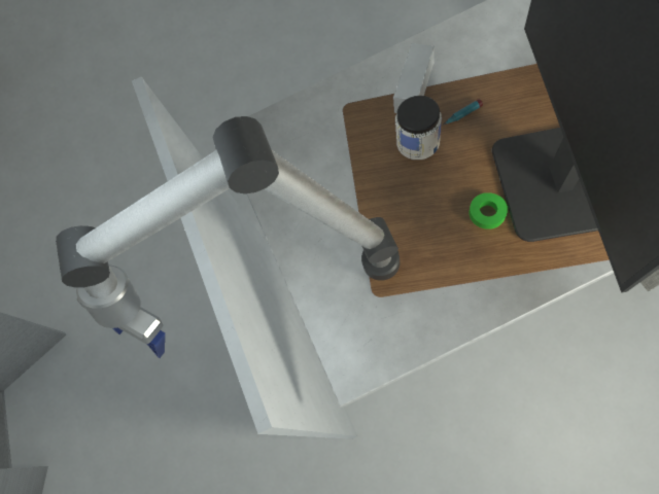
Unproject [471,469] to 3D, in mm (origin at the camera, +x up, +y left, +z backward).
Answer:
(-657, -417, -1430)

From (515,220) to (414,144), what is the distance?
0.232 m

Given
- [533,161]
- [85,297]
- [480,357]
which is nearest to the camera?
[85,297]

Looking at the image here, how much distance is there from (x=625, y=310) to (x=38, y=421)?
2008mm

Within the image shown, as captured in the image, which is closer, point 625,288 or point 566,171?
point 625,288

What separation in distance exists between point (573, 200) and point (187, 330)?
1342mm

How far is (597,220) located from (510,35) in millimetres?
532

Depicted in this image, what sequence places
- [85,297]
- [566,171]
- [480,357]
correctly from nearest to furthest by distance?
[85,297] < [566,171] < [480,357]

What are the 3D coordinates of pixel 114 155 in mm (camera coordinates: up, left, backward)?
(395, 930, -2103)

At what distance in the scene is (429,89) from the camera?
1031 mm

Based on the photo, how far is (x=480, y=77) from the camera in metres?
1.020

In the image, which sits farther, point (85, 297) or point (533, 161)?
point (533, 161)

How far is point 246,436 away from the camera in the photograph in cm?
157.3

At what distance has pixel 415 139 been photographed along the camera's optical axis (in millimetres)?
902

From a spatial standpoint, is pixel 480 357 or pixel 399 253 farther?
pixel 480 357

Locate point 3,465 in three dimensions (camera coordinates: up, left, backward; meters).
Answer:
(-0.750, 1.117, -1.663)

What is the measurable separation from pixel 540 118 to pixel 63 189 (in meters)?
1.920

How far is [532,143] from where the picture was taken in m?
0.932

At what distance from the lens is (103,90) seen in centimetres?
226.1

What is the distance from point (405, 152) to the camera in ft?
3.153

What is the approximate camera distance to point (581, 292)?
156.3cm

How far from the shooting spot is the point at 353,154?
1002 millimetres

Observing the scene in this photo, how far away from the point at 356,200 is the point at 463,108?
28.7 centimetres
